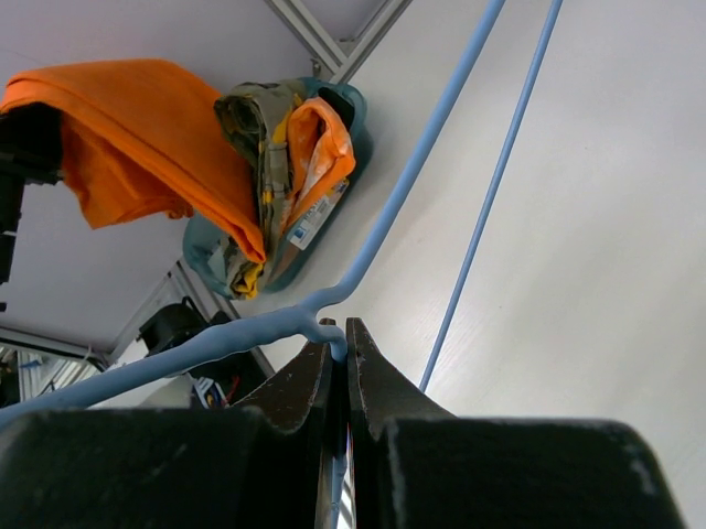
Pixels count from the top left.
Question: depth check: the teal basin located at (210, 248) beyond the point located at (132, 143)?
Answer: yes

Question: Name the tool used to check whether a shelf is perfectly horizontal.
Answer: A spirit level

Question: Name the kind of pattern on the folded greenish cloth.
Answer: Camouflage-like patches

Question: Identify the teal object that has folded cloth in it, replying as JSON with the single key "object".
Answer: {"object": "basin"}

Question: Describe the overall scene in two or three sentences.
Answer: A dark two-fingered gripper is in the foreground above a pale work surface, with a light blue cord-like strand at its fingertips and more blue strand stretching across the view. On the left, bright orange fabric hangs beside a teal basin holding folded cloth. Metal framing and some dark equipment are visible in the background.

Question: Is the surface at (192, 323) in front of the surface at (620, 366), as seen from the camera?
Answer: no

